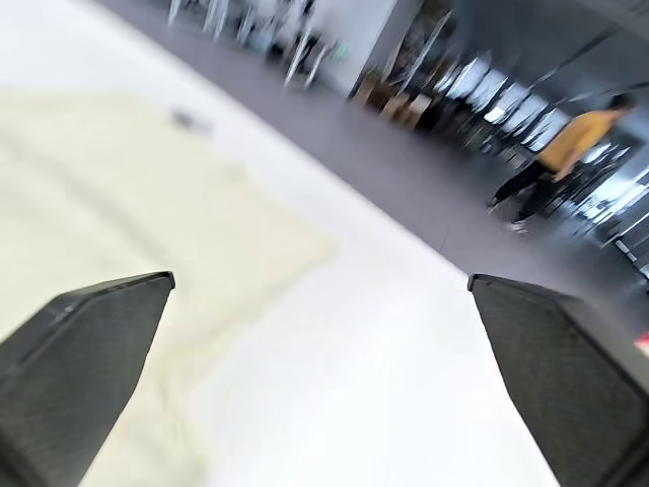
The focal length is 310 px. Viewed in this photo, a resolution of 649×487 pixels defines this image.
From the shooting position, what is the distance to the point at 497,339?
3.38 inches

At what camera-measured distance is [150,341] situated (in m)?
0.088

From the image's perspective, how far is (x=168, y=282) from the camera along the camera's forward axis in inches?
3.78

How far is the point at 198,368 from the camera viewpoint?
0.180 meters

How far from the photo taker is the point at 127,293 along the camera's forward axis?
76 mm

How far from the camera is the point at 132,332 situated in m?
0.079

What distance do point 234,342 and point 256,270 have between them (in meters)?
0.075

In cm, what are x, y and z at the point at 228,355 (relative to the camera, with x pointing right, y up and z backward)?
(-6.0, -6.0, -19.6)

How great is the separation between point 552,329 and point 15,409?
95 millimetres

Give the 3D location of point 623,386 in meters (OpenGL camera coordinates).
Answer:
(0.047, -0.020, -0.048)

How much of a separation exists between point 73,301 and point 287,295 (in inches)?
7.91

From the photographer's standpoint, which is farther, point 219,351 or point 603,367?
point 219,351

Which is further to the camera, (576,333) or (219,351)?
(219,351)

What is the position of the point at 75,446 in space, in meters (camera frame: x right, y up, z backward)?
(-0.046, -0.035, -0.057)

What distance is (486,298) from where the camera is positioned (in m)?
0.092

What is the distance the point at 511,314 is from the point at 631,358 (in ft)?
0.095

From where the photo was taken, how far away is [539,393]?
2.66 inches

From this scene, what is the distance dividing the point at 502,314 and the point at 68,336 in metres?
0.099

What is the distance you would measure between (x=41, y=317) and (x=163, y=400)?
0.400 ft

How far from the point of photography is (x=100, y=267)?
0.655 feet
